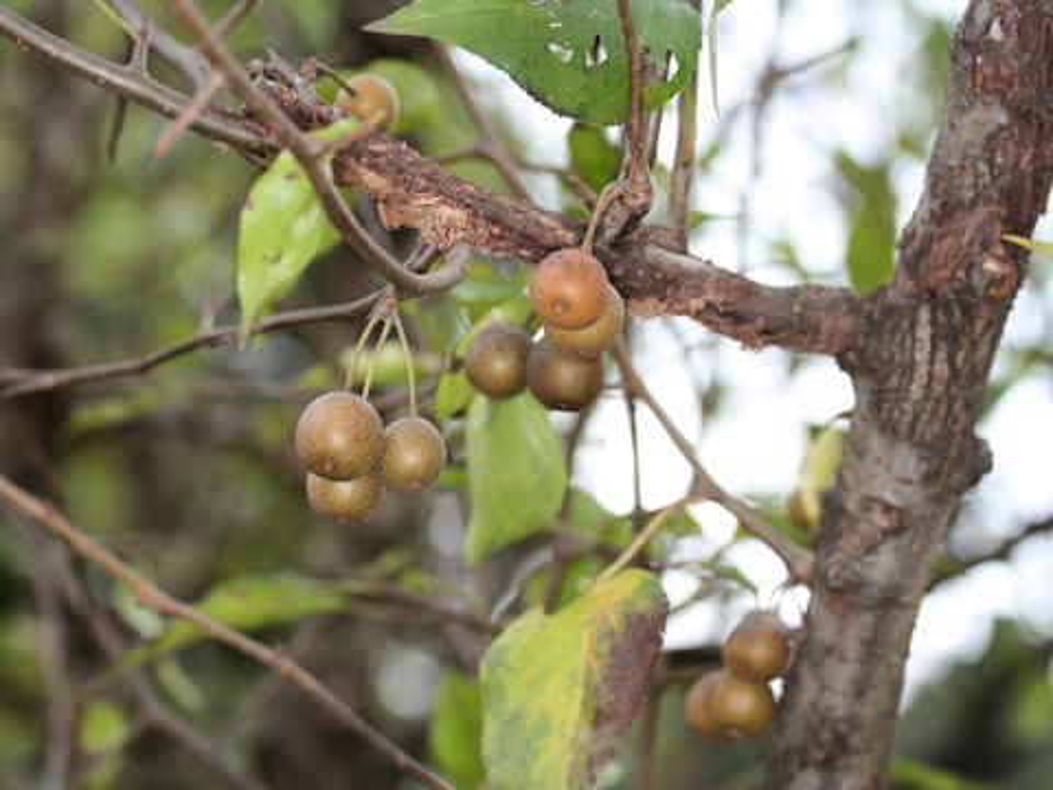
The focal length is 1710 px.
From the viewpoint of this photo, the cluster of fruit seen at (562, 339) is 0.223 m away.
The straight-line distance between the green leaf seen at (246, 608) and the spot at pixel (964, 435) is 0.139 m.
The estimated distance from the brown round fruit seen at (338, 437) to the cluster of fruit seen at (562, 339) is 0.032 m.
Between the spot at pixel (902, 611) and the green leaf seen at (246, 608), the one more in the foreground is the spot at pixel (902, 611).
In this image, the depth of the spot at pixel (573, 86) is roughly 0.220 m.
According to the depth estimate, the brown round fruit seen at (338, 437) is 0.218 m from the camera.
